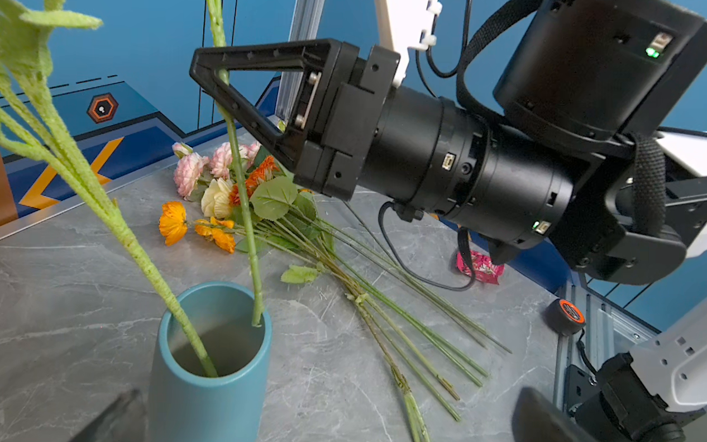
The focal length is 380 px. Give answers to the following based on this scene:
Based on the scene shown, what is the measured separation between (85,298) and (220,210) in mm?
209

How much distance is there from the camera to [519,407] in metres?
0.103

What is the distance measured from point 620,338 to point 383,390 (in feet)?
1.650

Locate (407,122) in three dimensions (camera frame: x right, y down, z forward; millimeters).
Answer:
(26, -46, 185)

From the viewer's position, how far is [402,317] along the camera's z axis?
592 mm

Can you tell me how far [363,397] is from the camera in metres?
0.482

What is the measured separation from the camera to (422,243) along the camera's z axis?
0.733 metres

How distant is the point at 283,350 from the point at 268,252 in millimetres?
158

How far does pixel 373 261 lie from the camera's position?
2.159 ft

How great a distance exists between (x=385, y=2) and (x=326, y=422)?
1.363ft

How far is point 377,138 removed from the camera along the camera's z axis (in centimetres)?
18.4

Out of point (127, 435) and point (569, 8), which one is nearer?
point (127, 435)

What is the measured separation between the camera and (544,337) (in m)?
0.665

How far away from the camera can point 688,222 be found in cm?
21.0

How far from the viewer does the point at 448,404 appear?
0.513 meters

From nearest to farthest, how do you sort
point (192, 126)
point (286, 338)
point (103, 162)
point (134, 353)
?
point (134, 353), point (286, 338), point (103, 162), point (192, 126)

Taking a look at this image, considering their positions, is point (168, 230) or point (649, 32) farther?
point (168, 230)

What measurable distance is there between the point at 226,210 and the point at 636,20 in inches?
21.36

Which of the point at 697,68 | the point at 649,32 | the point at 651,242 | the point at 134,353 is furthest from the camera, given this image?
the point at 134,353

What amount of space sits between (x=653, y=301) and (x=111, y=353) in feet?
2.919

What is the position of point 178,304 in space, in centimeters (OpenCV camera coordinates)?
(-11.2, 4.9, 23.8)

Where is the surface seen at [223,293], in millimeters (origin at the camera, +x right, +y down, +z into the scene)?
(-95, 48, 269)
